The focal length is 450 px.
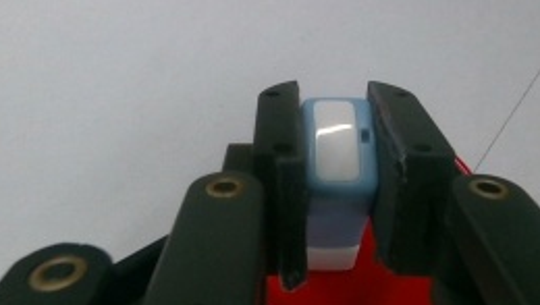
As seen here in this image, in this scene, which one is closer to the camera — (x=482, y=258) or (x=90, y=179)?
(x=482, y=258)

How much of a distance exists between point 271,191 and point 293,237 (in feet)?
0.033

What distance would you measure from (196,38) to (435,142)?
0.137m

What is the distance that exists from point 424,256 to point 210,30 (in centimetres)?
14.5

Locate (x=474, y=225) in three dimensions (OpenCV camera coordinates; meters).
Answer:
(0.031, 0.011, 0.067)

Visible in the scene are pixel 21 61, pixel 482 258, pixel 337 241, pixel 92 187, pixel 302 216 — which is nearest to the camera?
pixel 482 258

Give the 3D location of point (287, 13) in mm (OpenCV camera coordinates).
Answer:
(8, -61, 200)

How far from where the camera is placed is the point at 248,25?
0.198m

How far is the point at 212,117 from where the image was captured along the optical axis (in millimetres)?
172

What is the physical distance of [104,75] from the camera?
190 mm

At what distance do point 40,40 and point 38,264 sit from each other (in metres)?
0.170

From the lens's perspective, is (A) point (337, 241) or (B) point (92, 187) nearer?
(A) point (337, 241)

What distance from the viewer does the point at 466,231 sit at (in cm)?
6.9

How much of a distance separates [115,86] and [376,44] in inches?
4.23

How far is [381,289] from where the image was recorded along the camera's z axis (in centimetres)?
11.7

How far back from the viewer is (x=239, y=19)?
201 mm

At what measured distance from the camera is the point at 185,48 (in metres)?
0.194

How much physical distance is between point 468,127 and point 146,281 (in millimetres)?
127

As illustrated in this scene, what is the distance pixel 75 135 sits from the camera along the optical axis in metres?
0.174

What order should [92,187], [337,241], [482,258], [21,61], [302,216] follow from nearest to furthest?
1. [482,258]
2. [302,216]
3. [337,241]
4. [92,187]
5. [21,61]

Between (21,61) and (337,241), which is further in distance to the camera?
(21,61)

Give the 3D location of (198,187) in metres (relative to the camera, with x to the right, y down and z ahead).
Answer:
(-0.012, 0.006, 0.078)

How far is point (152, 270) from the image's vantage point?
0.076m
